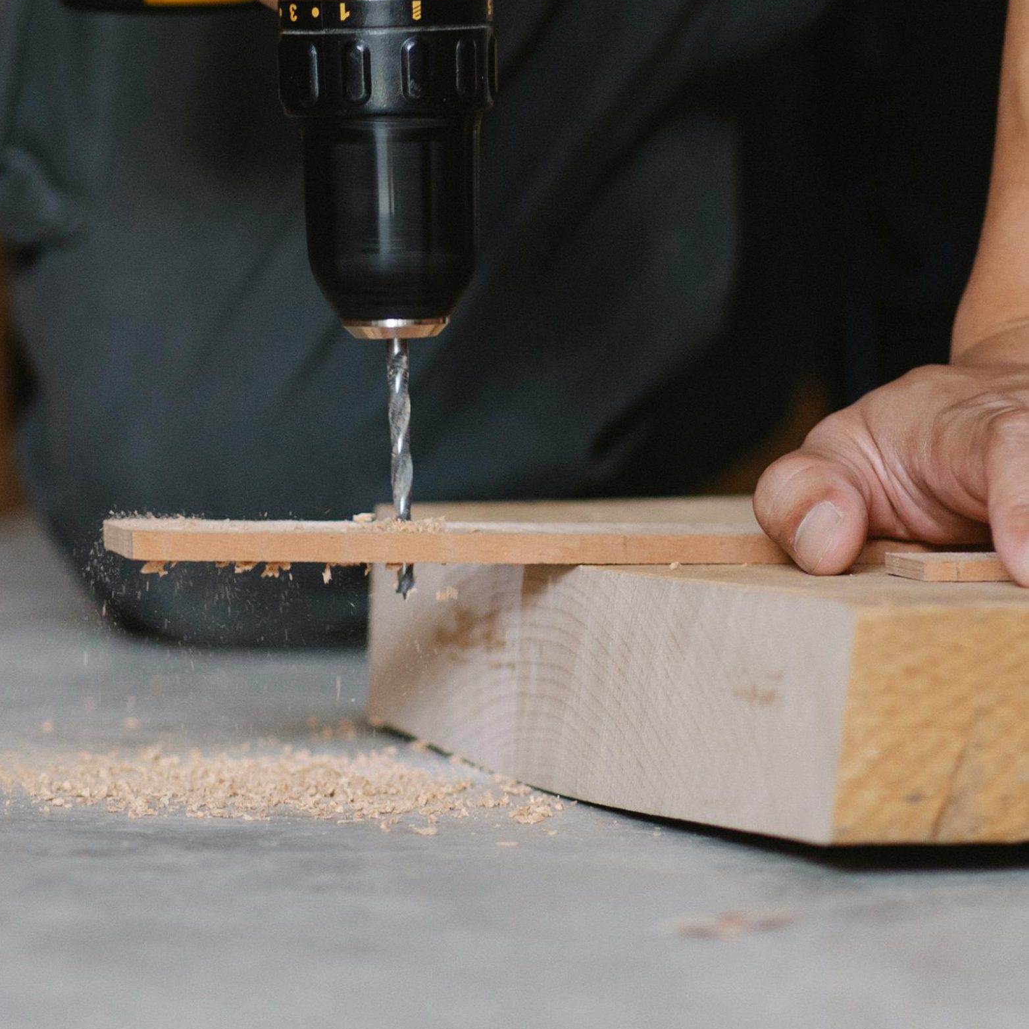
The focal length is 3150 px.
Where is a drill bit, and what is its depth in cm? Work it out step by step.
Location: (401, 441)
Opposite edges: (397, 336), (404, 595)
Apparent size = √((404 − 397)² + (595 − 336)²) = 259 px
True size ≈ 6.7 cm
Distance = focal length × true size / apparent size = 3150 × 6.7 / 259 = 81.5 cm
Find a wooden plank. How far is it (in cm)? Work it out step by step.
Location: (475, 537)
Opposite edges: (111, 537), (913, 550)
Apparent size = √((913 − 111)² + (550 − 537)²) = 802 px
True size ≈ 19.7 cm
Distance = focal length × true size / apparent size = 3150 × 19.7 / 802 = 77.4 cm
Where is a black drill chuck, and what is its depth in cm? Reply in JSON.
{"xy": [389, 149], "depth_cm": 78.9}
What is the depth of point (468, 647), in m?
0.82
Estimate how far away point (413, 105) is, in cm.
78.7
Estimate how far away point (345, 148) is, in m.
0.79
